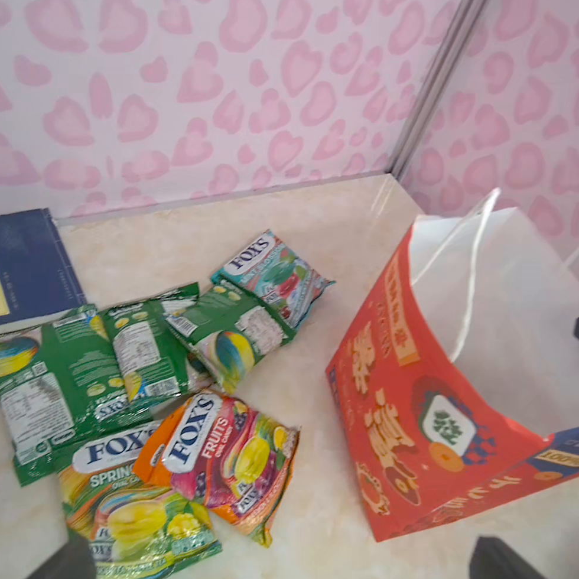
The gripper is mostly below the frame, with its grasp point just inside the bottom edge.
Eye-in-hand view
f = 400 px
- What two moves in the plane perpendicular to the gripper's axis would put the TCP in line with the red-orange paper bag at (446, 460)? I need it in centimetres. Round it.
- Shift 13 centimetres to the right and 13 centimetres down.
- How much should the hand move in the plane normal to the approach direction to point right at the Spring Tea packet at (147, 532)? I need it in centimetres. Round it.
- The in-plane displacement from the gripper axis to the Spring Tea packet at (147, 532) amounts to 12 centimetres to the left and 24 centimetres down.
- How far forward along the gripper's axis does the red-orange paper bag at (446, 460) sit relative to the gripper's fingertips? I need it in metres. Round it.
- 0.16 metres from the fingertips.
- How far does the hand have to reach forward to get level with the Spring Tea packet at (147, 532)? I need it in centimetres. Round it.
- The Spring Tea packet at (147, 532): 20 centimetres.
